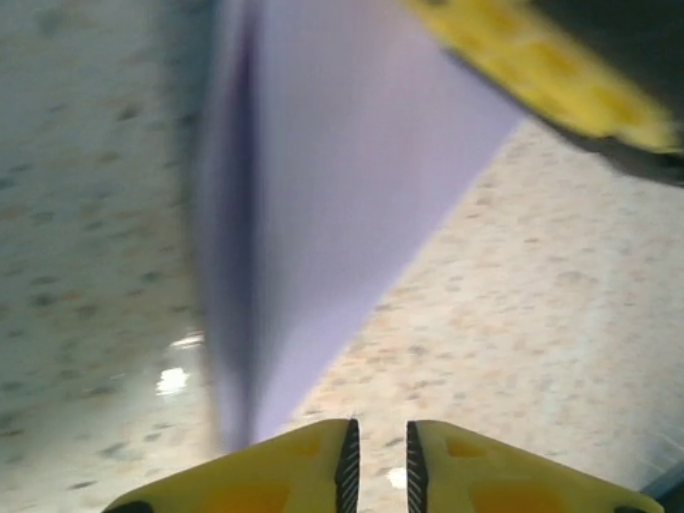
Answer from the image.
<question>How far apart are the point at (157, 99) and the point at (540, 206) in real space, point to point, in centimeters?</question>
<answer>11.8 centimeters</answer>
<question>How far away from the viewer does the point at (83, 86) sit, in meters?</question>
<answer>0.081 meters</answer>
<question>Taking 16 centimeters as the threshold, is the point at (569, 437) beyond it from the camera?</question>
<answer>Yes</answer>
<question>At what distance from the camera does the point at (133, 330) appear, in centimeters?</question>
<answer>9.8 centimeters</answer>
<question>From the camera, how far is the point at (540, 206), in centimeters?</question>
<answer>16.4 centimeters</answer>
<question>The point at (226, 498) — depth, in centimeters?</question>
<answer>7.0 centimeters</answer>
